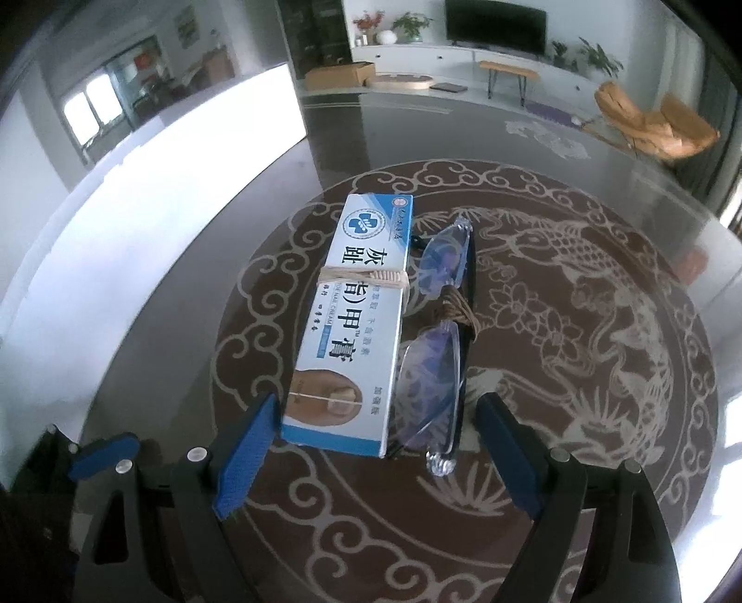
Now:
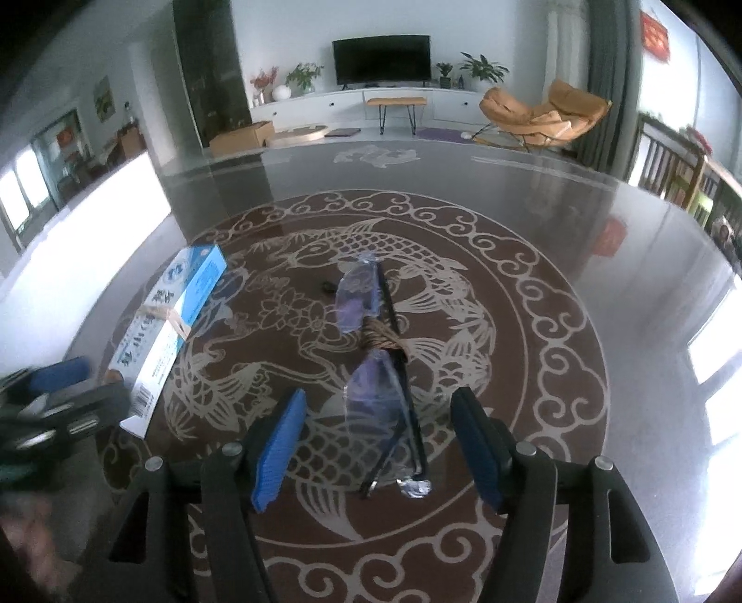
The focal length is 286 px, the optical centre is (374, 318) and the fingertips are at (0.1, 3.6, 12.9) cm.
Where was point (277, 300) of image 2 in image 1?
[508, 294]
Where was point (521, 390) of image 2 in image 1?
[679, 437]
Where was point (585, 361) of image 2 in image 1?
[709, 420]
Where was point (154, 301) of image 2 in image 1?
[350, 262]
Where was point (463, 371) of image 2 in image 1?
[654, 412]
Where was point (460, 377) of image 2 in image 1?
[653, 417]
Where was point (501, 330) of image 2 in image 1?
[675, 380]
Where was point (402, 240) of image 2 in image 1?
[609, 259]
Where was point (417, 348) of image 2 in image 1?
[630, 383]
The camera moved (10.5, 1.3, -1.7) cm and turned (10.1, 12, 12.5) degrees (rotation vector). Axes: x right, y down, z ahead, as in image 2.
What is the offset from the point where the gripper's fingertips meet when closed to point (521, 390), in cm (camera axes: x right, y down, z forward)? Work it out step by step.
Same point in image 1: (679, 437)
Lens distortion: too large to triangulate
Estimated depth ≈ 12.9 cm
Right of the camera ≈ 7.5 cm
Down from the camera ≈ 3.7 cm
From the fingertips = (right, down, depth) − fingertips = (7.5, 3.7, 12.9) − (0.1, 3.6, 12.9) = (7.4, 0.1, 0.0) cm
If I closed now, would that point be between the fingertips? no
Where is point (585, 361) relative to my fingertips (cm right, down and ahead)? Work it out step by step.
Same point in image 1: (709, 420)
Lens distortion: too large to triangulate
Estimated depth ≈ 13.6 cm
Right of the camera ≈ 12.6 cm
Down from the camera ≈ 2.6 cm
From the fingertips = (right, down, depth) − fingertips = (12.6, 2.6, 13.6) − (0.1, 3.6, 12.9) = (12.5, -1.0, 0.7) cm
If I closed now, would that point be between the fingertips? no
